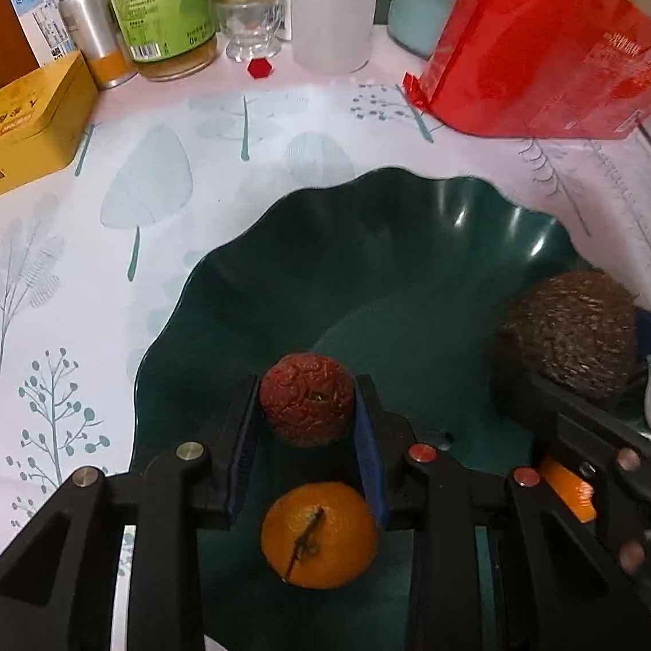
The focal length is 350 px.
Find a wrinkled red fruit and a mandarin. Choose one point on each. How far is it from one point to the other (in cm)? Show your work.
Wrinkled red fruit: at (307, 406), depth ~ 10.1 cm
Mandarin: at (318, 534), depth ~ 8.9 cm
Gap in the image plane ~ 3.9 cm
Depth gap = 10.1 - 8.9 = 1.2 cm
Straight-line distance = sqrt(gap in the image plane**2 + depth gap**2) = sqrt(3.9**2 + 1.2**2) = 4.1 cm
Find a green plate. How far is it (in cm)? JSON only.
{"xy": [417, 231], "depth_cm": 15.2}
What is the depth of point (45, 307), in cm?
15.7
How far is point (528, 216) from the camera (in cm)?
14.6
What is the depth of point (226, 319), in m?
0.134
